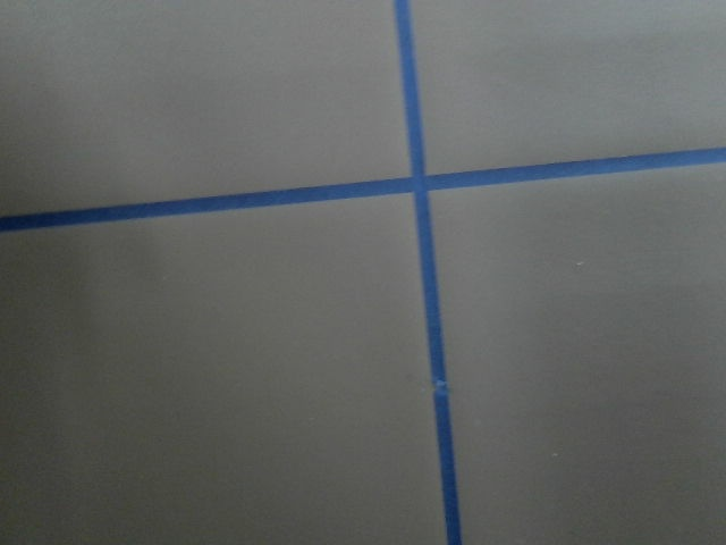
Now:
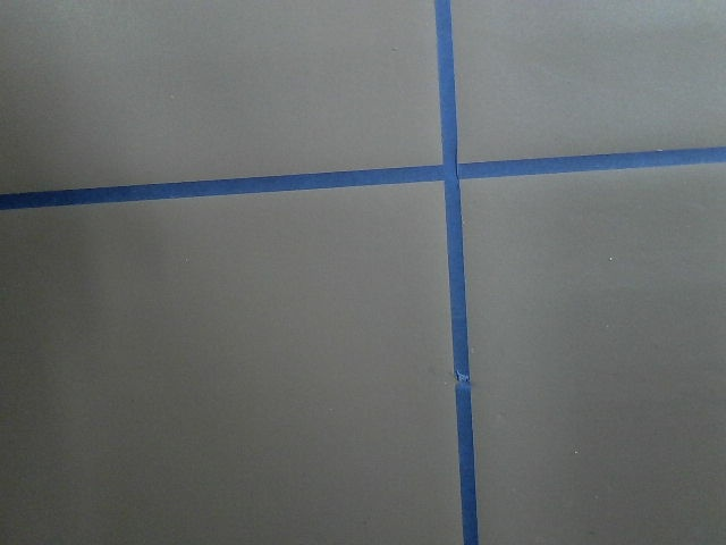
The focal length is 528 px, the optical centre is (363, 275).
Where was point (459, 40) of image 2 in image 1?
[423, 59]
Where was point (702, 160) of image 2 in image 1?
[666, 164]
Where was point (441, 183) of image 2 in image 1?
[410, 195]
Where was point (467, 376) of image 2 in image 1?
[444, 382]
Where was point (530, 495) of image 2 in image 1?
[509, 497]
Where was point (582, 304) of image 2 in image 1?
[552, 308]
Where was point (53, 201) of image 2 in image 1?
[49, 224]
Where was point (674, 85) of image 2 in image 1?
[634, 93]
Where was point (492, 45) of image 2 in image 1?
[455, 63]
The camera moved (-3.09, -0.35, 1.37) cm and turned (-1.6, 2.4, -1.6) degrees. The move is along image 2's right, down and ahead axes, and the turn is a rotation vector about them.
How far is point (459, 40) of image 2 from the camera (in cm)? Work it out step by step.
Same point in image 1: (423, 59)
Lens distortion: small
Without the rotation = (423, 59) rotated by (1.6, -2.4, 1.6) degrees = (408, 44)
Parallax in x = 408 - 459 = -51 px
Pixels from centre = 408 - 363 = 45 px
Depth = (focal length * move right - pixels from centre * move ahead) / parallax = (528 * (-3.09) - 45 * 1.37) / (-51) = (-1631.52 - 61.65) / (-51) = -1693.17 / (-51) = 33.2 cm
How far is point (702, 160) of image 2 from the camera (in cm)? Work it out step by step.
Same point in image 1: (666, 164)
Lens distortion: small
Without the rotation = (666, 164) rotated by (1.6, -2.4, 1.6) degrees = (642, 159)
Parallax in x = 642 - 702 = -60 px
Pixels from centre = 642 - 363 = 279 px
Depth = (focal length * move right - pixels from centre * move ahead) / parallax = (528 * (-3.09) - 279 * 1.37) / (-60) = (-1631.52 - 382.23) / (-60) = -2013.75 / (-60) = 33.6 cm
